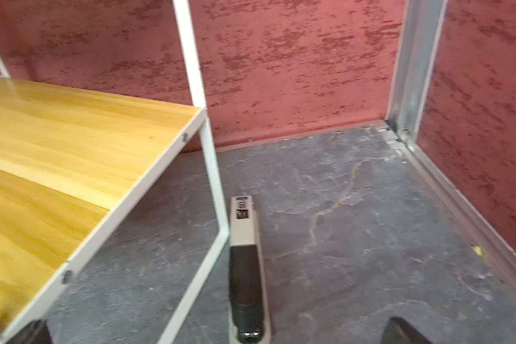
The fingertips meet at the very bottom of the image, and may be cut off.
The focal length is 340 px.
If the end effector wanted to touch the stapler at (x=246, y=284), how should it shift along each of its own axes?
right 2.7cm, down 12.9cm, forward 13.8cm
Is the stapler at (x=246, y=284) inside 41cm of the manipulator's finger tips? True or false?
true
